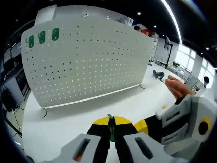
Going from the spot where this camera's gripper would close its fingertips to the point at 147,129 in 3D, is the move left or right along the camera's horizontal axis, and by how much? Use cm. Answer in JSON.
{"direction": "right", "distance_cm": 5.2}

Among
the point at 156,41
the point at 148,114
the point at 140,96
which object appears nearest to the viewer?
the point at 148,114

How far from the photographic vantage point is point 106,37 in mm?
235

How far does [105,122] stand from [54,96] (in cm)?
29.2

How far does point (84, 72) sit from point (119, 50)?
18.1 cm

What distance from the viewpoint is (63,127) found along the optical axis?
199 mm

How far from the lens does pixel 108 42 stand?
0.25 meters

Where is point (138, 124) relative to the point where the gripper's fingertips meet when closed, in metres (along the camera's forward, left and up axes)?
(-0.043, -0.042, -0.006)

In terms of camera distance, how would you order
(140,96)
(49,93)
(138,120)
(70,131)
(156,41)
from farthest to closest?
1. (156,41)
2. (140,96)
3. (138,120)
4. (49,93)
5. (70,131)

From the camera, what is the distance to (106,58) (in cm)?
28.7

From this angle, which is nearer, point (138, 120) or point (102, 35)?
point (102, 35)

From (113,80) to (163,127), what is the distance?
32.7cm

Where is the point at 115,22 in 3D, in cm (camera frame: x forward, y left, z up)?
(20.9, -2.0, 24.3)

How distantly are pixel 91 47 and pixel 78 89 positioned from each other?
0.18 metres

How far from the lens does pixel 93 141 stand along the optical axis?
0.05 meters

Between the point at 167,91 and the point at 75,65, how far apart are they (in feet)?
2.41

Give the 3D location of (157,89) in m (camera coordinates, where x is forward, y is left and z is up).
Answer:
(0.532, -0.419, -0.052)

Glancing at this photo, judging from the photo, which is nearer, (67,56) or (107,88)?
(67,56)

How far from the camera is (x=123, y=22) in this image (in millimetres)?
1959

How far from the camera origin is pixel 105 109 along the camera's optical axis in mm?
322

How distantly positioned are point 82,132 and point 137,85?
0.49m

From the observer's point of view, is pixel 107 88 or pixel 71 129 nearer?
pixel 71 129

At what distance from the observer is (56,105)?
276mm

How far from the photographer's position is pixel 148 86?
1.811ft

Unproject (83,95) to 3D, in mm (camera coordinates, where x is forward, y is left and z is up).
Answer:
(329, 133, -62)

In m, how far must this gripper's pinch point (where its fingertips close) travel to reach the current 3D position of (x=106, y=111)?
0.20

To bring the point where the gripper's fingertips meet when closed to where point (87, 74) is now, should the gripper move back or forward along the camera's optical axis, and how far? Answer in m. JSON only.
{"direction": "forward", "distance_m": 0.161}
